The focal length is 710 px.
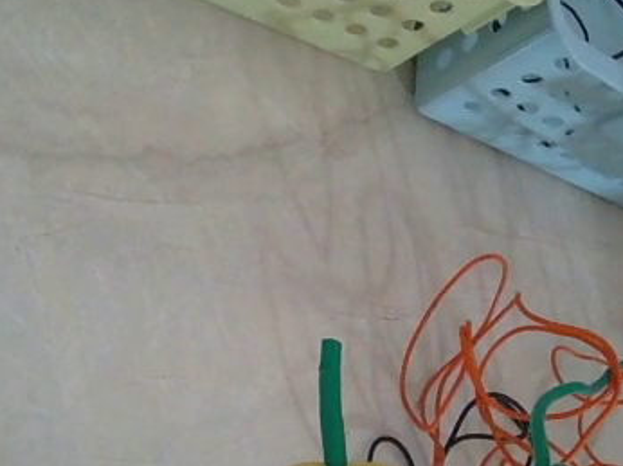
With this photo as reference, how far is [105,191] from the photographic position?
0.22 m

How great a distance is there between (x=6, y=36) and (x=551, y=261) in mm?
242

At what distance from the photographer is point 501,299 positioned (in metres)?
0.30

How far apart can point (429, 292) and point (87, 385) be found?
5.39 inches

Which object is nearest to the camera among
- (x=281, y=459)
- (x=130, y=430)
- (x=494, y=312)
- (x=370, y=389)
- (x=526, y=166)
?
(x=130, y=430)

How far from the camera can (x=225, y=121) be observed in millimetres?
252

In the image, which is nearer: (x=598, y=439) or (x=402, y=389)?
(x=402, y=389)

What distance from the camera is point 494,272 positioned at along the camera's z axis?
0.994 ft

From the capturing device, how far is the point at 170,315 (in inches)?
8.79

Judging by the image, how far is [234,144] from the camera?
0.25 meters

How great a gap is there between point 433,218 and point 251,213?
0.08 meters

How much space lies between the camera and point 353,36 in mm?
268

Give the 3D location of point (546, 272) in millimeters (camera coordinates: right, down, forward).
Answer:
(108, 18, 321)

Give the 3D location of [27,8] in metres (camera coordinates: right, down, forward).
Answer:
(-0.089, -0.071, 0.224)

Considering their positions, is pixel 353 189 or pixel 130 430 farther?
pixel 353 189

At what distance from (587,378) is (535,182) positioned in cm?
9.4

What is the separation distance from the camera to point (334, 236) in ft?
0.87

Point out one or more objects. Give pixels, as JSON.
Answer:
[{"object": "green wire", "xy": [330, 416]}]
